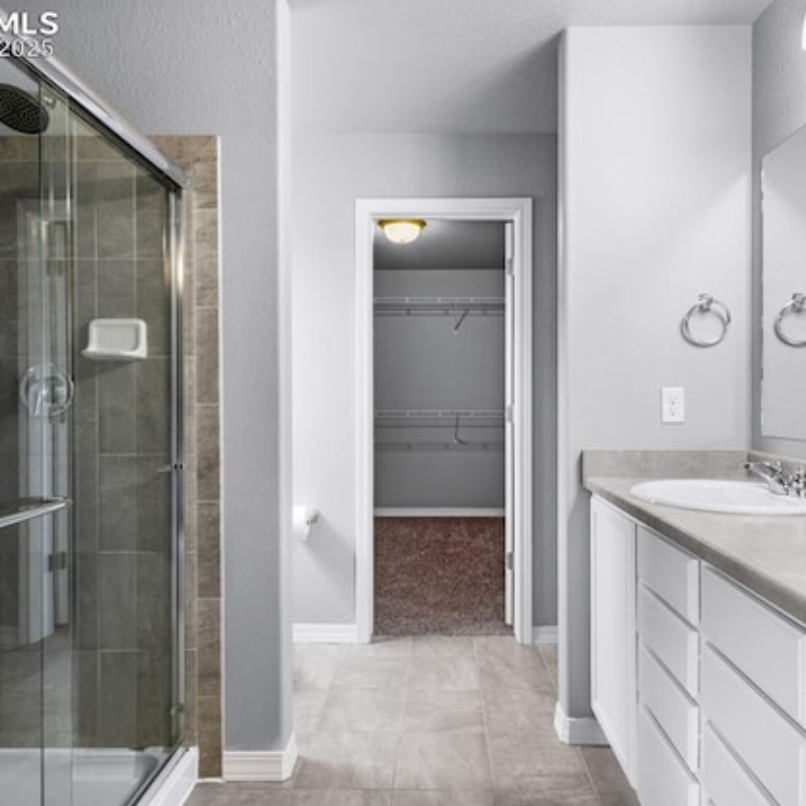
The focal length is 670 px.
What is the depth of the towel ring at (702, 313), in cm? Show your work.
Endpoints: (722, 302), (690, 346)
Physical size ≈ 18.2 cm
Size in pixels = √((722 − 690)² + (346 − 302)²) = 54 px
Distance from the camera = focal length × physical size ÷ size in pixels = 670 × 18.2 ÷ 54 = 225.8 cm
